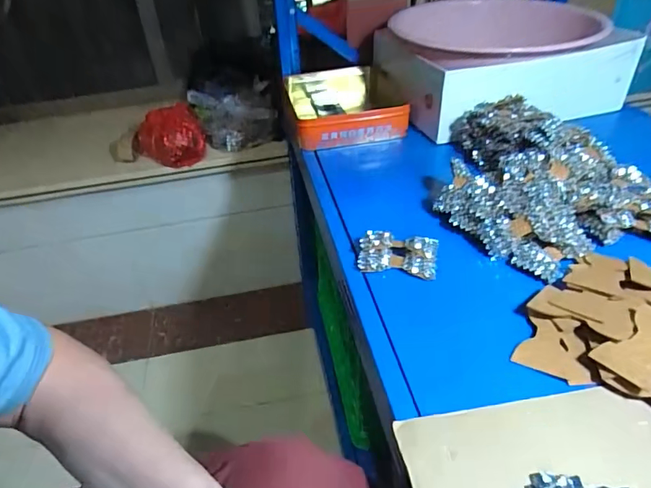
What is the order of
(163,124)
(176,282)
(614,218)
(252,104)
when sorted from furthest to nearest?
(176,282) → (252,104) → (163,124) → (614,218)

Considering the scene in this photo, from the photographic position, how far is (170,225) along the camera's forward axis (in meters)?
1.320

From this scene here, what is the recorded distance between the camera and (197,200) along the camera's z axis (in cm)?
130.9

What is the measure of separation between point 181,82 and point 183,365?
96.8 centimetres

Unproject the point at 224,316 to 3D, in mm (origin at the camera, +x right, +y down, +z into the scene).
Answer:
(-318, 225, 1375)

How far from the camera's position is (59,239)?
126.1cm

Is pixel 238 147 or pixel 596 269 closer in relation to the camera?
pixel 596 269

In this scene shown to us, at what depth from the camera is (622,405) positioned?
1.267 feet

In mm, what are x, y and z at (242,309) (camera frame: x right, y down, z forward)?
(-263, 206, 1382)

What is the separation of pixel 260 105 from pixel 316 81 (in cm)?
28.5

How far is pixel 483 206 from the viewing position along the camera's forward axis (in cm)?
55.2

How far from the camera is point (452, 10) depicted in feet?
3.188

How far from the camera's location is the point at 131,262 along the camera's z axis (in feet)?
4.429

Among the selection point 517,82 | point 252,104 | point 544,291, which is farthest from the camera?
point 252,104

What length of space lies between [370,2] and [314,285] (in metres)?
0.758

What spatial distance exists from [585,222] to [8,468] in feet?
2.550

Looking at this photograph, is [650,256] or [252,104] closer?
[650,256]

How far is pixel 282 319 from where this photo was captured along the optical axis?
1.336 meters

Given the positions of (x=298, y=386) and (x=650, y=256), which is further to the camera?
(x=298, y=386)

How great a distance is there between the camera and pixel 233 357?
4.149 feet

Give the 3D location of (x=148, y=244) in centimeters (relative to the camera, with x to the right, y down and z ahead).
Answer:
(-54.7, 0.3, 133.7)

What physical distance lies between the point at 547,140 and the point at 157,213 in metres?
1.062

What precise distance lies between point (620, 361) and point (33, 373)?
461 mm
